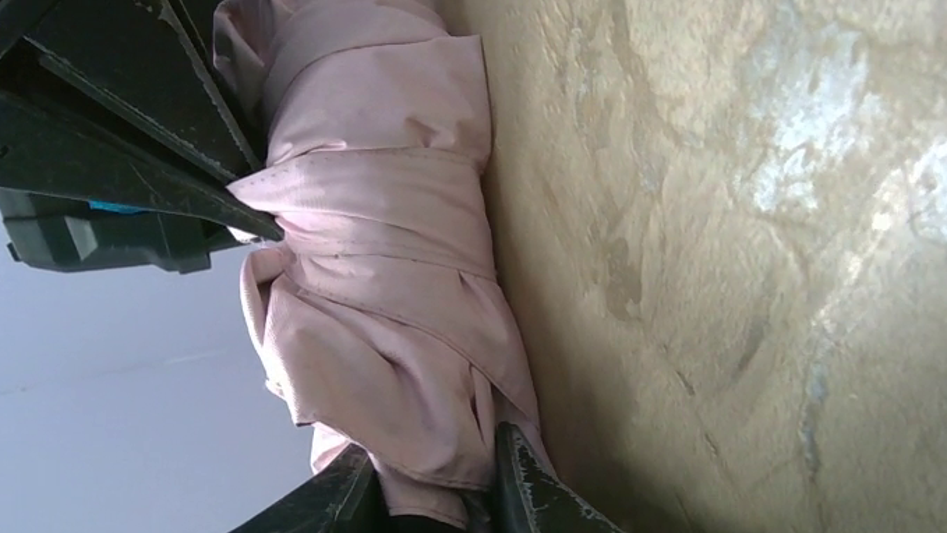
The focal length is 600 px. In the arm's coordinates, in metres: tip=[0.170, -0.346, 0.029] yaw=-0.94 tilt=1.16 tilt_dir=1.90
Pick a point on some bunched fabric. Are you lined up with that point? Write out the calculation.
Bunched fabric: pixel (382, 274)
Spot straight below the gripper: (546, 403)
Offset right in the picture ~ -0.021 m
Offset up in the picture ~ 0.035 m
Picture right, in the arm's axes = (cos(yaw), sin(yaw)) = (cos(-0.94), sin(-0.94)) = (0.590, -0.808)
Picture up, in the arm's axes = (-sin(yaw), cos(yaw)) = (0.808, 0.590)
Move = offset right * picture right + offset up * picture up = -0.021 * (0.590, -0.808) + 0.035 * (0.808, 0.590) = (0.016, 0.038) m
Target = tip + move = (0.170, -0.346) + (0.016, 0.038) = (0.186, -0.308) m
Distance to move = sqrt(0.016**2 + 0.038**2) = 0.041 m
Lined up (within 0.02 m)? 0.041 >= 0.02, so no
